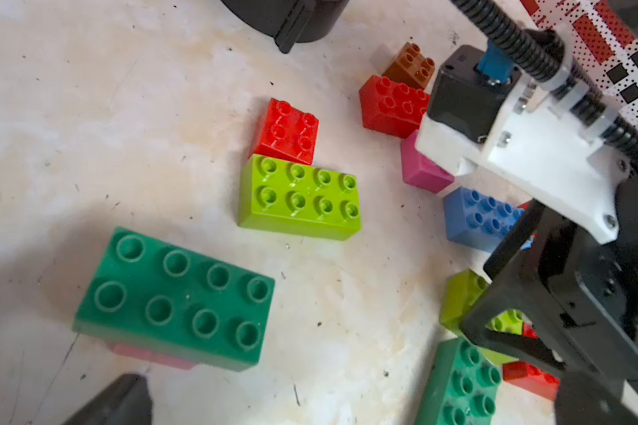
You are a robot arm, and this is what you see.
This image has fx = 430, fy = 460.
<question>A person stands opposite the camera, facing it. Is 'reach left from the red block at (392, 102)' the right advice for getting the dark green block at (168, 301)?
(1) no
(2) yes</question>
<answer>1</answer>
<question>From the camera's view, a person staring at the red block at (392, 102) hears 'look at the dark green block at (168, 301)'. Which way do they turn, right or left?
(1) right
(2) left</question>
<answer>2</answer>
